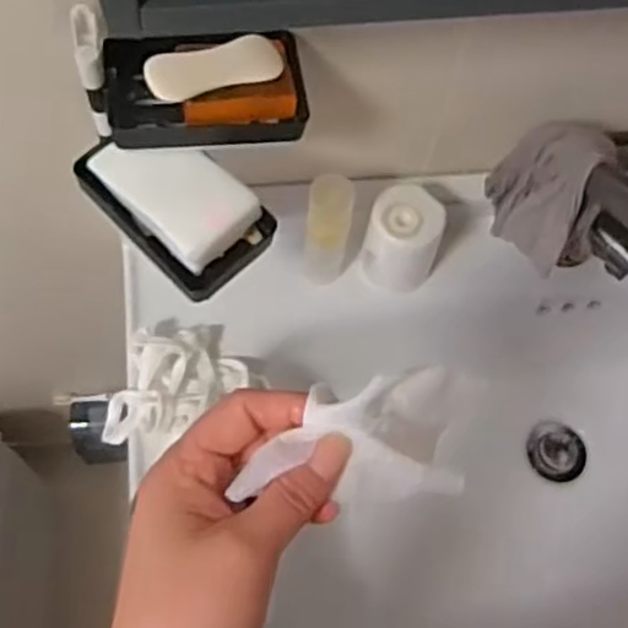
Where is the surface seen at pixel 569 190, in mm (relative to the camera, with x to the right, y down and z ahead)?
(170, -83, 530)

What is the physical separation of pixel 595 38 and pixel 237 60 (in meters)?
0.327

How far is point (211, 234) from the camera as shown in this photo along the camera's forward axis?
0.504 m

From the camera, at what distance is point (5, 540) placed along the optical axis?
1.127 meters

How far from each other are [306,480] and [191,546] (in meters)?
0.048

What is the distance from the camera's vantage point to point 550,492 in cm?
81.5

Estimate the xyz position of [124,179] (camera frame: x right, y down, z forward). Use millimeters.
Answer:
(-124, -88, 516)

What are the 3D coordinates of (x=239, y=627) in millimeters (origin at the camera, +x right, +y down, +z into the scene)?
(-26, 109, 283)

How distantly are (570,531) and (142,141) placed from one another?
576 mm

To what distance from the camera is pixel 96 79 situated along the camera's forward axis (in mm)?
478

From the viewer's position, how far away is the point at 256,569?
28.5 centimetres

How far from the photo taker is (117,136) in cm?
48.8

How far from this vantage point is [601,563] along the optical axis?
0.790 meters

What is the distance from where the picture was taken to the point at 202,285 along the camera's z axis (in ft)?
1.700

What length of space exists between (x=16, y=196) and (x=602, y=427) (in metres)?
1.208

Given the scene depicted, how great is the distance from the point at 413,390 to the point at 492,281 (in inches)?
17.96

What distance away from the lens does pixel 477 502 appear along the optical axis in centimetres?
78.5

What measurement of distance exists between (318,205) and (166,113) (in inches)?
5.62
